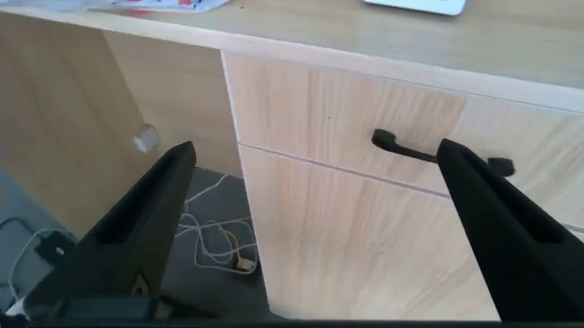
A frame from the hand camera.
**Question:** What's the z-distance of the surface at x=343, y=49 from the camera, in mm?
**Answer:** about 261 mm

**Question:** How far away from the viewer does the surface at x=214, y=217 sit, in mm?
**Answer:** about 1230 mm

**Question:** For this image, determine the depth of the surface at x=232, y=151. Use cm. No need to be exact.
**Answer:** about 123 cm

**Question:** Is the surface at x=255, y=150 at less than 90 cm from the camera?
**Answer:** yes

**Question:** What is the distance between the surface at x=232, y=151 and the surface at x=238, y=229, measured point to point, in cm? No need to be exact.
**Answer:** about 30 cm

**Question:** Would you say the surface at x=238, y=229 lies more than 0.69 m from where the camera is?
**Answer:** yes

